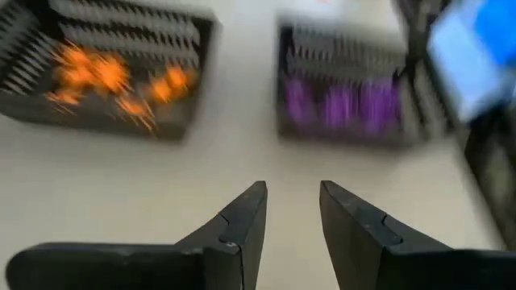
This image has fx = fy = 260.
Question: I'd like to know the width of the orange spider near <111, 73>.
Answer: 2.7cm

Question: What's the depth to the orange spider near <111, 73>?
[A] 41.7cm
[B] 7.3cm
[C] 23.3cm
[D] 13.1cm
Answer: C

